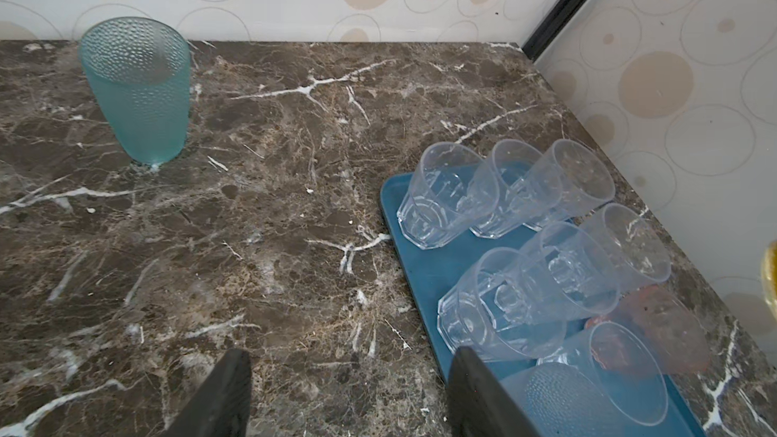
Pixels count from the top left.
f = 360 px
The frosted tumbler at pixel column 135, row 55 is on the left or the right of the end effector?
Left.

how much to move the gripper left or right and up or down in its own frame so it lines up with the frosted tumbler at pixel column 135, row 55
19.0 cm to the left / 2.7 cm up.

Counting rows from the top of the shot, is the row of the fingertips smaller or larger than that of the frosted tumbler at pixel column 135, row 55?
Larger.

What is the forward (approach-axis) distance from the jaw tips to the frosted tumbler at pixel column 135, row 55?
~26.4 cm.

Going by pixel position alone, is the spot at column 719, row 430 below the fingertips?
Yes.

